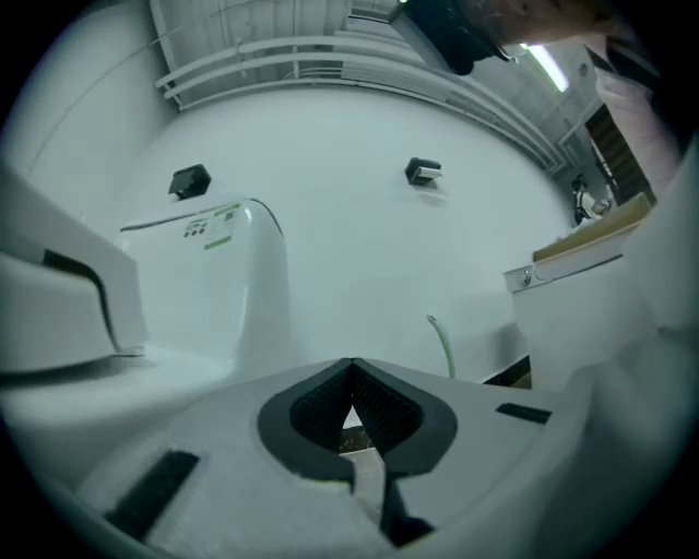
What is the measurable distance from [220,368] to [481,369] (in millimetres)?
833

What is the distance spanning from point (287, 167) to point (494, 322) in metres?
1.177

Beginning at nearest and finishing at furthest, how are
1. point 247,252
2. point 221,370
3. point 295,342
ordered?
point 221,370
point 247,252
point 295,342

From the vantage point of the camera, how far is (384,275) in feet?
1.864

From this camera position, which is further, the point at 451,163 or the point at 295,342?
the point at 451,163

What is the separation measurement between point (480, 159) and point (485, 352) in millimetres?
1433

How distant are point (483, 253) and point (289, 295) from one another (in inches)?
34.55

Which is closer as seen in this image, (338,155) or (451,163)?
(338,155)

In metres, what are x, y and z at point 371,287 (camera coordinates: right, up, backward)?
(0.072, -0.033, -0.549)

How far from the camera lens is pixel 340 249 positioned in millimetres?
571

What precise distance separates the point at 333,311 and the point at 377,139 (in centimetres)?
101.0

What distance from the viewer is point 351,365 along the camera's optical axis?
99 millimetres

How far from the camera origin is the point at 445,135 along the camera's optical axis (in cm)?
97.9

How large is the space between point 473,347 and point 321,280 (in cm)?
65.0

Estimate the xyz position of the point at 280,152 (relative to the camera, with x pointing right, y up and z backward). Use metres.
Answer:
(-0.356, 0.638, -0.679)

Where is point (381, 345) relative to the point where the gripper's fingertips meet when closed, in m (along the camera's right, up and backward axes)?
(0.092, -0.164, -0.392)

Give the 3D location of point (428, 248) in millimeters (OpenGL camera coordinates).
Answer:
(319, 120, -629)

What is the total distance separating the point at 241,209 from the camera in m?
0.201

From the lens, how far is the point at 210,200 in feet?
1.828

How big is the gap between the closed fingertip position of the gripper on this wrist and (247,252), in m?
0.167

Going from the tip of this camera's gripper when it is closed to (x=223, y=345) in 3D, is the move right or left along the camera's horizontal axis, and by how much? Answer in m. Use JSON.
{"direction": "left", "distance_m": 0.118}

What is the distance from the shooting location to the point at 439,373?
49.8cm

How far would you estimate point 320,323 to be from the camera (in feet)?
1.621

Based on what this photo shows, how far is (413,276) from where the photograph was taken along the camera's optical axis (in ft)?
1.915

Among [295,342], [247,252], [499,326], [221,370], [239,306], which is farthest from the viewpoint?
[499,326]

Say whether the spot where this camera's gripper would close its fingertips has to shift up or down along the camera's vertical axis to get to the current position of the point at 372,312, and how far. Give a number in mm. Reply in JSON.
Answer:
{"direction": "down", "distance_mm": 61}

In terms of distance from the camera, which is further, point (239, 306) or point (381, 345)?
point (381, 345)
